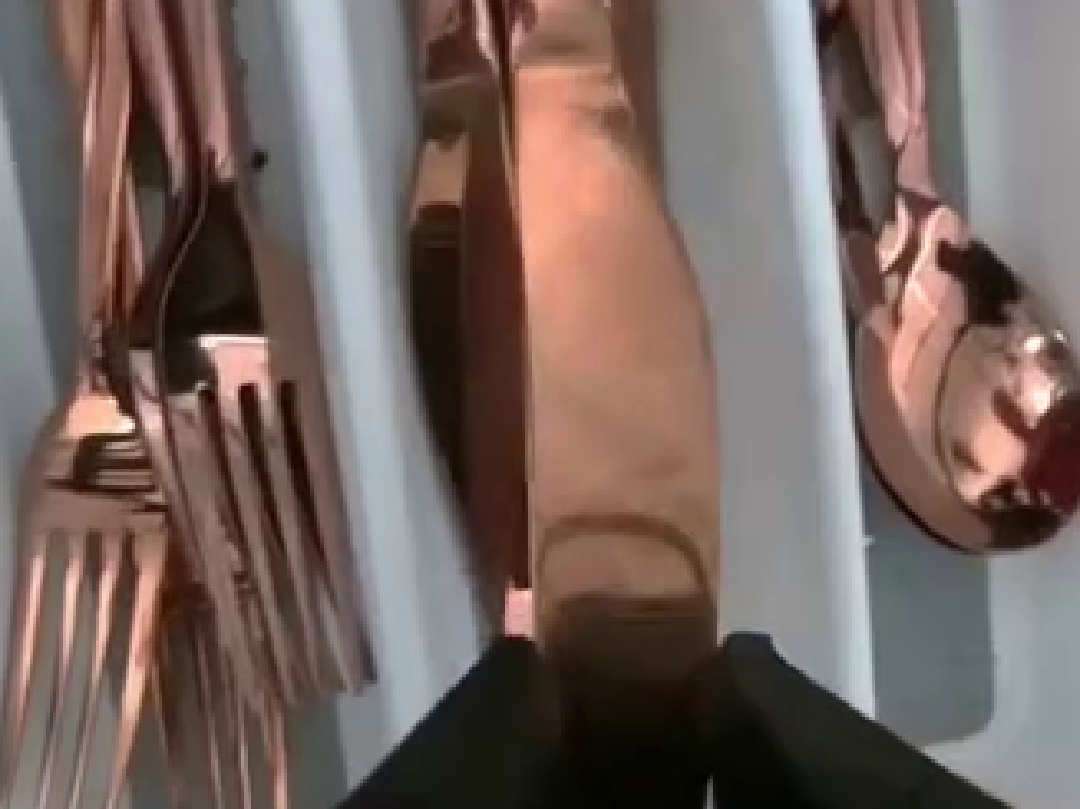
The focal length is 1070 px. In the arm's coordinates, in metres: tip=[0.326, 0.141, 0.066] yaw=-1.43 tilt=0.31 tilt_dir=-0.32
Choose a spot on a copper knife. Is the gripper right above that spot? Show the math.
Copper knife: pixel (586, 397)
Going straight down, the gripper lands at: (613, 681)
Offset right in the picture: about -0.005 m
Offset up in the picture: about 0.029 m
Picture right, in the arm's axes = (cos(yaw), sin(yaw)) = (cos(-1.43), sin(-1.43)) = (0.140, -0.990)
Picture up, in the arm's axes = (-sin(yaw), cos(yaw)) = (0.990, 0.140)
Move = offset right * picture right + offset up * picture up = -0.005 * (0.140, -0.990) + 0.029 * (0.990, 0.140) = (0.028, 0.009) m
Target = tip + move = (0.326, 0.141) + (0.028, 0.009) = (0.354, 0.150) m
Distance to move = sqrt(0.028^2 + 0.009^2) = 0.029 m
Lined up (within 0.02 m)? 0.029 >= 0.02, so no
